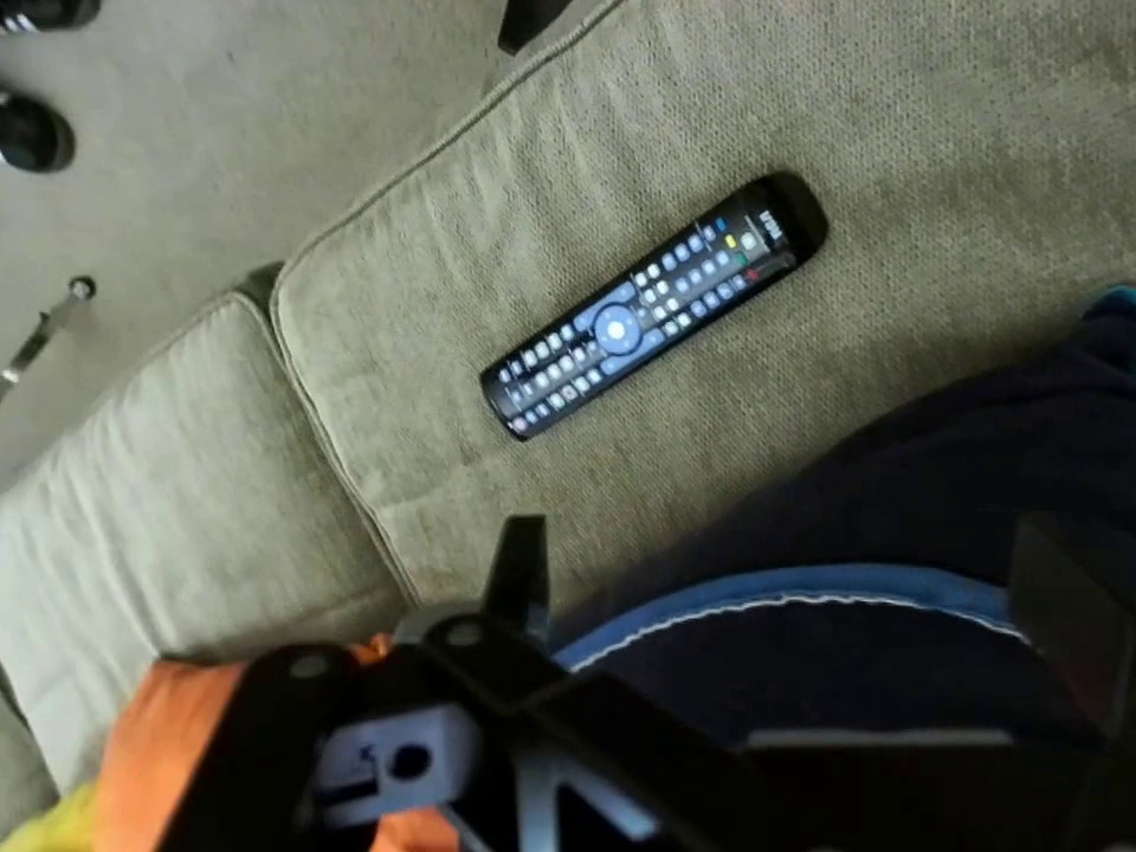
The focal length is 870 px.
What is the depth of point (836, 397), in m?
0.43
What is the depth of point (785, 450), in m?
0.45
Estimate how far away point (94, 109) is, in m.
1.09
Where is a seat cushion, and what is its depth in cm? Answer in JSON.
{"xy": [982, 178], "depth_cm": 37.9}
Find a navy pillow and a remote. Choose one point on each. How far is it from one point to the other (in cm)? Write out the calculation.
Navy pillow: pixel (805, 663), depth ≈ 29.9 cm
Remote: pixel (654, 308), depth ≈ 43.6 cm
Gap across the image ≈ 14.9 cm
Depth gap = 43.6 - 29.9 = 13.7 cm
Straight-line distance = sqrt(gap across the image^2 + depth gap^2) = sqrt(14.9^2 + 13.7^2) = 20.2 cm
